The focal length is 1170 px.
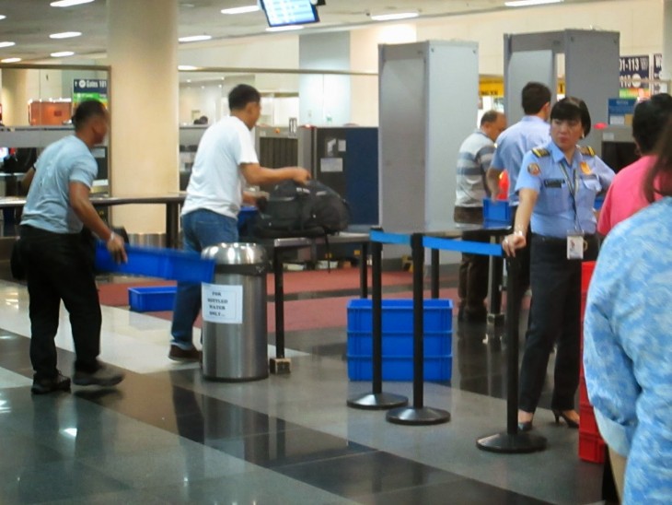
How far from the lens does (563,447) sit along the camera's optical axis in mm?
5363

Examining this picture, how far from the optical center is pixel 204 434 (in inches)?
223

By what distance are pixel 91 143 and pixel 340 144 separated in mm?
7208

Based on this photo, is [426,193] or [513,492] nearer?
[513,492]

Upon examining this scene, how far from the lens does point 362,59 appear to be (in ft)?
79.2

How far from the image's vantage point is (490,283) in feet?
34.0

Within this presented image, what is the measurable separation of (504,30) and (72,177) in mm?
18233

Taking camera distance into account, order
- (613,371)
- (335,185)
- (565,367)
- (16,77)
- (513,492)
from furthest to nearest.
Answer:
(16,77) > (335,185) > (565,367) > (513,492) > (613,371)

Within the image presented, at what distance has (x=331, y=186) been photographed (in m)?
13.4

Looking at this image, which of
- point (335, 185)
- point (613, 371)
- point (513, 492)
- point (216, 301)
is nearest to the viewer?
point (613, 371)

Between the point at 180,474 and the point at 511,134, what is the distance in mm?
4018

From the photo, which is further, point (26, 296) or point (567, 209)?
point (26, 296)

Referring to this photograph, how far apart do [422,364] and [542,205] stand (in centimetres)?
99

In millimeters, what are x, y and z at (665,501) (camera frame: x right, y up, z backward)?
(522, -395, -1860)

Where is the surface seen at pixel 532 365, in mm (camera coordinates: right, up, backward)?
(927, -532, -5531)

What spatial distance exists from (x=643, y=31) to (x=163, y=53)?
35.8ft

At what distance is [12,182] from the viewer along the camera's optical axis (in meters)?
16.5

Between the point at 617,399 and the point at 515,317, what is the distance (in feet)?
11.3

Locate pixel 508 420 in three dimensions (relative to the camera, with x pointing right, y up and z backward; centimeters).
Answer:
(79, -77, -539)

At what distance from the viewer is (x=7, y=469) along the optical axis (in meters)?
5.04

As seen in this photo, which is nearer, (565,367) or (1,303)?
(565,367)

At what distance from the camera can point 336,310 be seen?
10047 mm

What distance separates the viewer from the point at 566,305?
18.1 ft
